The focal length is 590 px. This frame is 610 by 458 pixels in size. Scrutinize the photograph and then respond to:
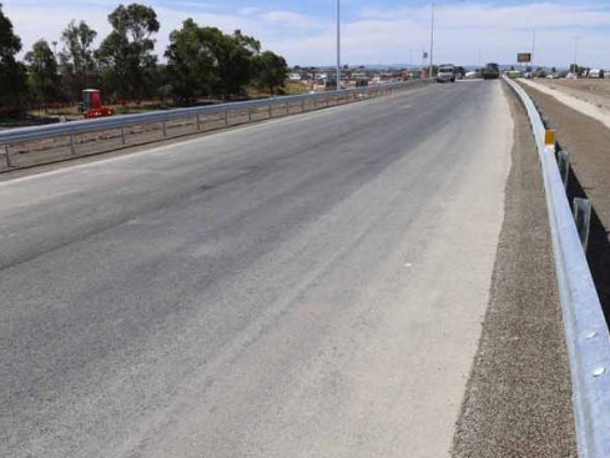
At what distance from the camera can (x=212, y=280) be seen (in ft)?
19.5

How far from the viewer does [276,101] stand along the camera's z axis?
29.4 m

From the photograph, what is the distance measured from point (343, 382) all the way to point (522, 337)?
157 centimetres

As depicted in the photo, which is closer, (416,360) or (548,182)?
(416,360)

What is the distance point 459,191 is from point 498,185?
107 cm

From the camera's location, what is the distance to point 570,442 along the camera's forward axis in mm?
3274

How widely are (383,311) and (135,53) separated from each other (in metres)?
45.4

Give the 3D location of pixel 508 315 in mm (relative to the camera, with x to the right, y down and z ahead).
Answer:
(1734, 728, 5087)

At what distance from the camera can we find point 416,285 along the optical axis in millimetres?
5844

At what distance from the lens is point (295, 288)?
5.72m

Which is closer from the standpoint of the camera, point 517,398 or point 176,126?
point 517,398

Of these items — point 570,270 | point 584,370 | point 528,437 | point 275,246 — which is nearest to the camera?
point 584,370

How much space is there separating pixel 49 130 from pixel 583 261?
14416 mm

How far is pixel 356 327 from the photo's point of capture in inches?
192

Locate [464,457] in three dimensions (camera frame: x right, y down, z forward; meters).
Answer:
(0.85, 1.21, 3.21)

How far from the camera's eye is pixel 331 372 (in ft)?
13.7

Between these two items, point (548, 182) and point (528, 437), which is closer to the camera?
point (528, 437)

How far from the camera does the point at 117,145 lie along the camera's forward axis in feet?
59.3

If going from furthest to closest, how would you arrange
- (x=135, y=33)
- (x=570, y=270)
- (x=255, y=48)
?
(x=255, y=48) → (x=135, y=33) → (x=570, y=270)

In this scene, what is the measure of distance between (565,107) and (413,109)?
10.3 m

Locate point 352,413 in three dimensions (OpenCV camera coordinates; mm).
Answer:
(291, 1124, 3677)

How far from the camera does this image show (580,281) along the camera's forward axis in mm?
3708

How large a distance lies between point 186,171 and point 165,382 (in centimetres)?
909
